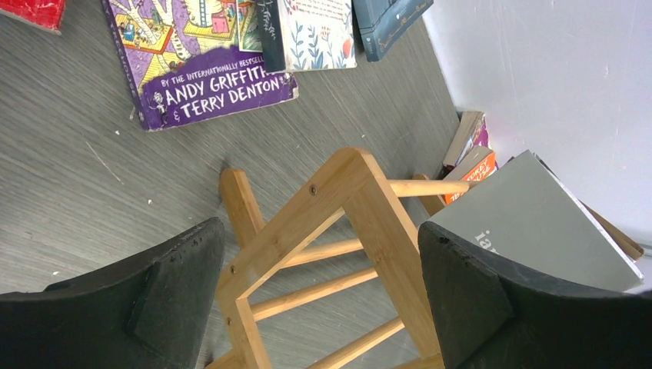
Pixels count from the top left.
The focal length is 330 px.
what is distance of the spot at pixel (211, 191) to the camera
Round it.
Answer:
11 inches
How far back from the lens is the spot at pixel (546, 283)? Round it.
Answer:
3 inches
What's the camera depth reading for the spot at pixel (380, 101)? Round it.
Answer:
18 inches
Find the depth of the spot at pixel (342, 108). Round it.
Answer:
16 inches
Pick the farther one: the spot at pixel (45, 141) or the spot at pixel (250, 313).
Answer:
the spot at pixel (250, 313)
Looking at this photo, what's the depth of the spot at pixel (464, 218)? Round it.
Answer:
15 inches
